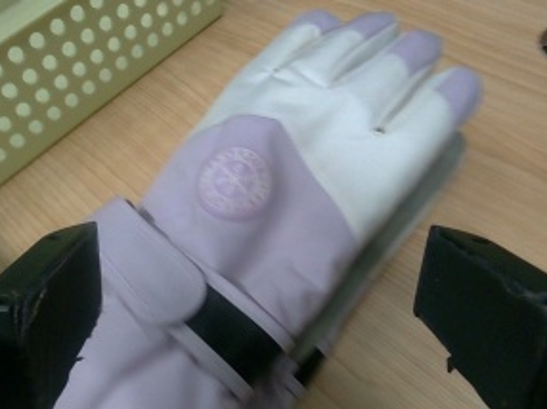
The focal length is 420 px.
Q1. Which edge should a side-to-side scan start from, right or left, if the glove is meant to come ahead of the round embroidered emblem?
A1. right

Q2. Is the x-value of the glove larger than that of the round embroidered emblem in the image?
A2. yes

